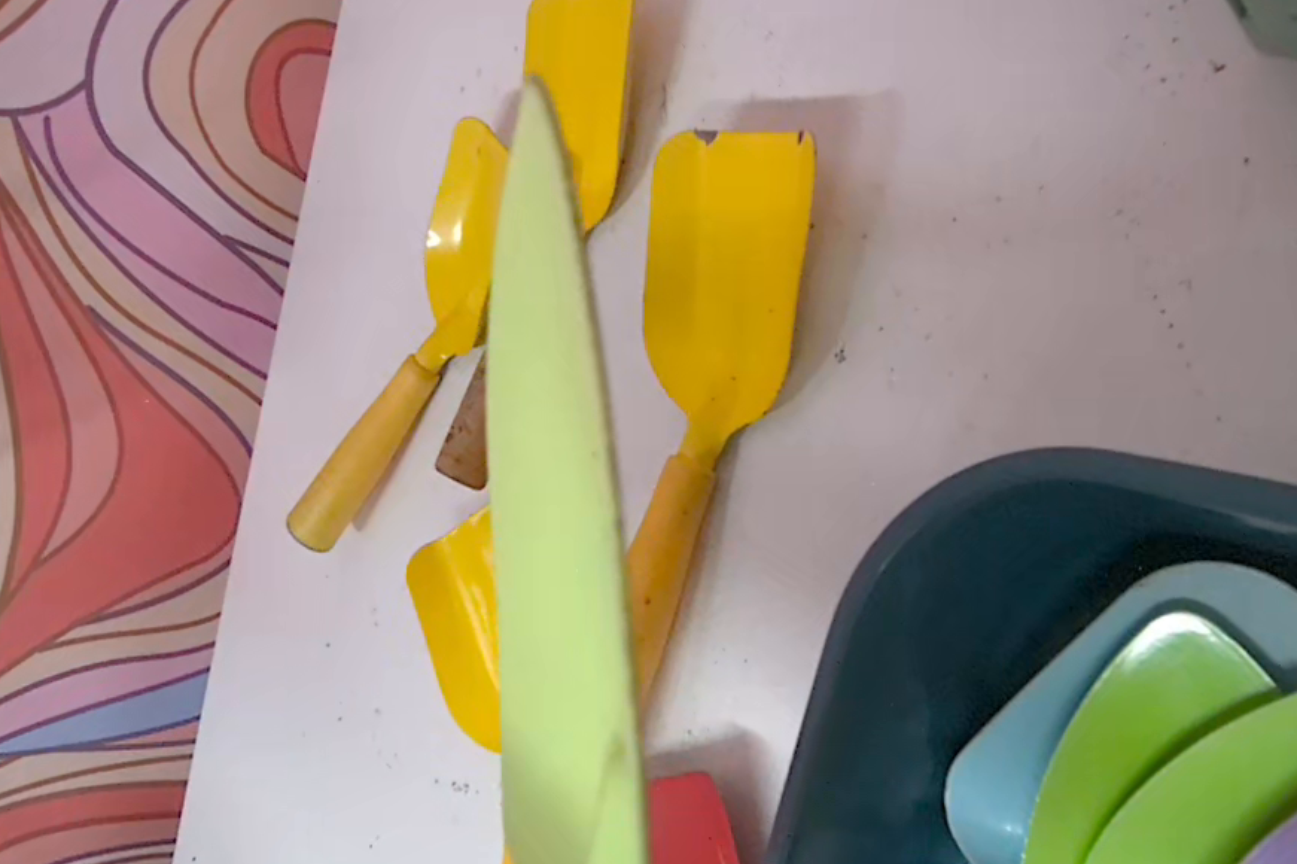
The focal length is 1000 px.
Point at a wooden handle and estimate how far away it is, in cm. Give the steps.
Location: (344, 484)
Opposite edges: (301, 541), (429, 370)
Apparent size = sqrt((429 - 301)**2 + (541 - 370)**2) = 214 px
Physical size ~ 10.0 cm
Distance = focal length * physical size / apparent size = 1000 * 10.0 / 214 = 46.7 cm
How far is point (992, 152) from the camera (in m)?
0.283
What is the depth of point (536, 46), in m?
0.407
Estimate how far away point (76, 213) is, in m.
0.584
